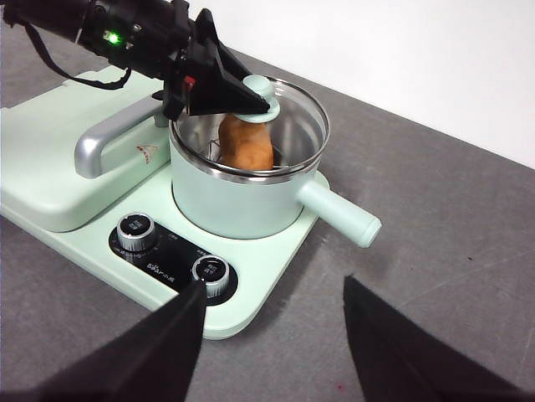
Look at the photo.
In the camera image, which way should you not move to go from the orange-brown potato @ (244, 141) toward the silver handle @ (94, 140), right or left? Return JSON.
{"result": "right"}
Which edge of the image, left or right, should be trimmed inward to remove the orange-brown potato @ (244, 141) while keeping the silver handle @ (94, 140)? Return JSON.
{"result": "right"}
